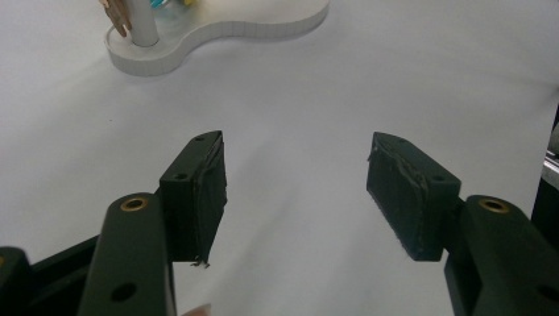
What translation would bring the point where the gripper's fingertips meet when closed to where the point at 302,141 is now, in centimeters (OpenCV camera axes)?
(1.2, -0.8, 10.4)

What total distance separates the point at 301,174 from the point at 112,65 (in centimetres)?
17.0

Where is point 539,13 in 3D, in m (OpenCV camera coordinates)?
(0.353, -0.197, 0.388)

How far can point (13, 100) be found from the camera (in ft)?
0.633

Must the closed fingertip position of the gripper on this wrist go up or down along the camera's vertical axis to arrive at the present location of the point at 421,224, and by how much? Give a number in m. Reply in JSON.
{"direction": "down", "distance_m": 0.023}

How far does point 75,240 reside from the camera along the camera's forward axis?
0.504 ft

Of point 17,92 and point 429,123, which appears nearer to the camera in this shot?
point 17,92

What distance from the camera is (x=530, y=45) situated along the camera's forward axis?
34.1cm

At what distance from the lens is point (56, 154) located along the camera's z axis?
177 mm

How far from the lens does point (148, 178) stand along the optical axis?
0.586 ft

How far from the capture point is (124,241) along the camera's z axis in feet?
0.206

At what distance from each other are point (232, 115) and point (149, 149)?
0.206 feet

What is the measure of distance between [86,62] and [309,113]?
178 mm

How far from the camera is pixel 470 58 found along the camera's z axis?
0.306m

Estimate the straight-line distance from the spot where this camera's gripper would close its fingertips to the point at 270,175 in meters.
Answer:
0.087

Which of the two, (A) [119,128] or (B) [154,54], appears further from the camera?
(B) [154,54]

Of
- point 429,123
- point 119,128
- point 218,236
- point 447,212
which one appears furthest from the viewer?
point 429,123

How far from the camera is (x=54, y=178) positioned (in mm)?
170

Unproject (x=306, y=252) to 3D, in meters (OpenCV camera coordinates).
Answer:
(0.016, 0.056, 0.170)

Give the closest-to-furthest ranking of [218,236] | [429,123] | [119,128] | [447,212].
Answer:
[447,212] → [218,236] → [119,128] → [429,123]

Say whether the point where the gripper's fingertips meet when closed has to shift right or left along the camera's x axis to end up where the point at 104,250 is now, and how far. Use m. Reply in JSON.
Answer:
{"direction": "left", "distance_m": 0.042}

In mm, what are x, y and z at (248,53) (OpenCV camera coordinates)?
(-28, -93, 253)

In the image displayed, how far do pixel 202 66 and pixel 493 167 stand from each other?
0.823 feet

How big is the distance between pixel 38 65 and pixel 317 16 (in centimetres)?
23.8

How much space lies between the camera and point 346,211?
0.188 meters

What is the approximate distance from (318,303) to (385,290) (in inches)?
1.64

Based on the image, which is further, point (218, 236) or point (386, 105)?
point (386, 105)
